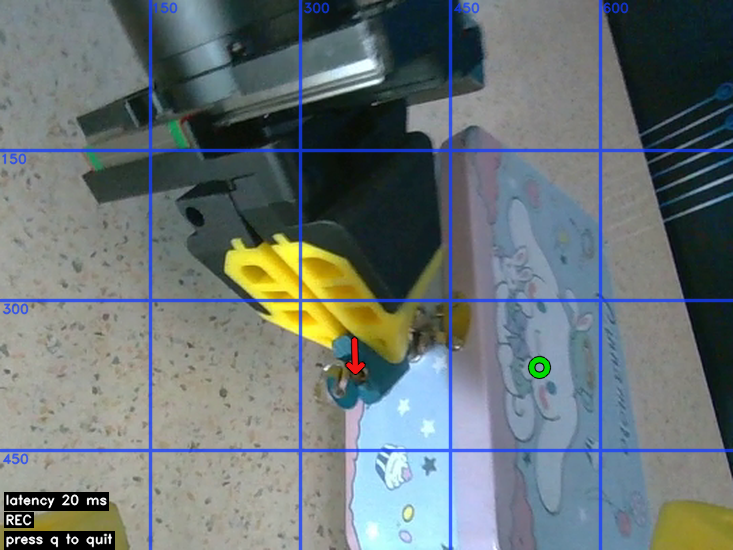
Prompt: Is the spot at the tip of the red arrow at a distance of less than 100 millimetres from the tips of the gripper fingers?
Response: yep

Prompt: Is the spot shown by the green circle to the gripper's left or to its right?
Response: right

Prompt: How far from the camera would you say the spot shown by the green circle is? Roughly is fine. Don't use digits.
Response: two hundred seventeen millimetres

